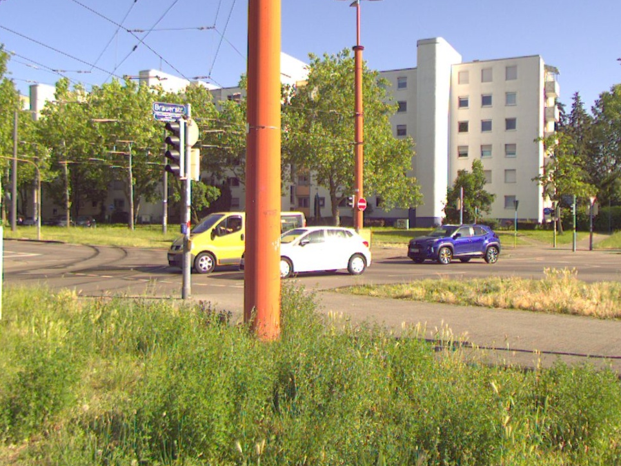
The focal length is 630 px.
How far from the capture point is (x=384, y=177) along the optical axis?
188 feet

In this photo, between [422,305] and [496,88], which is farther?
[496,88]

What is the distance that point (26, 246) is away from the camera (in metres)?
32.1

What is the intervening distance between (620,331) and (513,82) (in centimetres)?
6668

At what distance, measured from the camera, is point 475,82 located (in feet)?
237

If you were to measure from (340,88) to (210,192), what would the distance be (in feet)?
82.3

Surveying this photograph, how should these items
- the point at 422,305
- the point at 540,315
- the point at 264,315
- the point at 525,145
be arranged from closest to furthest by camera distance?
the point at 264,315, the point at 540,315, the point at 422,305, the point at 525,145

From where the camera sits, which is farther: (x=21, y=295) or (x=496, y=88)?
(x=496, y=88)

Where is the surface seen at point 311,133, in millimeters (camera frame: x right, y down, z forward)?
(104, -7996, 52562)

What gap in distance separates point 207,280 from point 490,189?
4796 centimetres

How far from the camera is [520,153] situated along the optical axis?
7026 centimetres

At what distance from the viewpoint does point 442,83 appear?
72136mm

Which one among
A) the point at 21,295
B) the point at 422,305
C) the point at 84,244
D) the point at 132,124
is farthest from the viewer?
the point at 132,124

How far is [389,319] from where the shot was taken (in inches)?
378

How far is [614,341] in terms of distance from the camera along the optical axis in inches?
318

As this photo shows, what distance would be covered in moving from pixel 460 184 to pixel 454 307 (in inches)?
2016

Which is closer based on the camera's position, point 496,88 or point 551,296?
point 551,296

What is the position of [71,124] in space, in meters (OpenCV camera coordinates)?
(-22.20, -9.70, 58.24)

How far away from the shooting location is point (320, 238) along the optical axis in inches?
734

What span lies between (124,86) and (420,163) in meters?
33.6

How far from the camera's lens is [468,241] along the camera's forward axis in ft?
84.6

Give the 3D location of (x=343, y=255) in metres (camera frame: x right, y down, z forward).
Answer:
(0.98, 0.64, 19.07)

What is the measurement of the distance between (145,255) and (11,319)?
18.7 m
